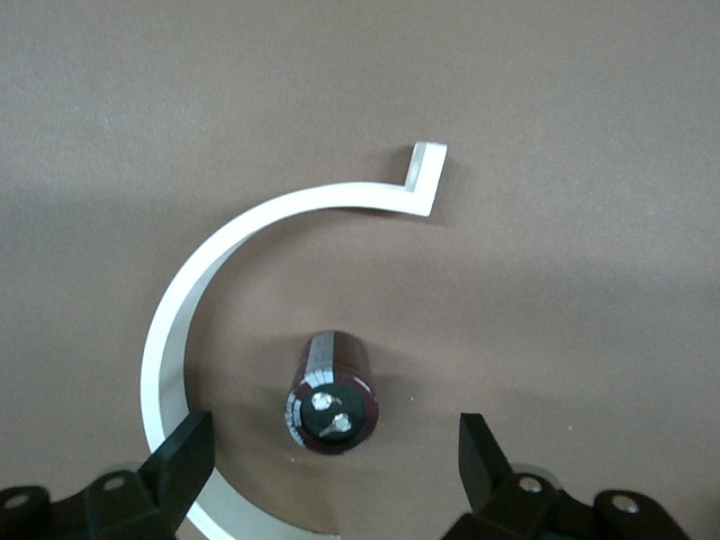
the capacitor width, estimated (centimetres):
2.8
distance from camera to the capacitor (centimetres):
13.4
